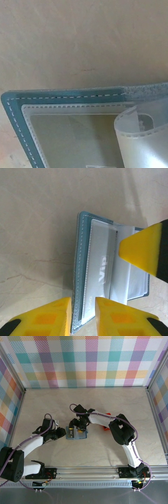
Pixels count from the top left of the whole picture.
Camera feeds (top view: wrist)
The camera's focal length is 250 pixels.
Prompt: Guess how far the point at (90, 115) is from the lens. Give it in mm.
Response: Roughly 96 mm.

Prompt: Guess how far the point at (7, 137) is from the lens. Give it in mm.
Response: Roughly 205 mm.

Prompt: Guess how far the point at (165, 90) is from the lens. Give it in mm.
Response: Roughly 85 mm.

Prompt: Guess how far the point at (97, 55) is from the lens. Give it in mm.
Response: Roughly 107 mm.

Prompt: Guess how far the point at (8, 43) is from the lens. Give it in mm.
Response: Roughly 148 mm.

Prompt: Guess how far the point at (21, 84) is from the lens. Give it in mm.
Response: Roughly 158 mm.

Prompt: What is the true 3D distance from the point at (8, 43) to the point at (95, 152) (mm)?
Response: Roughly 82 mm.

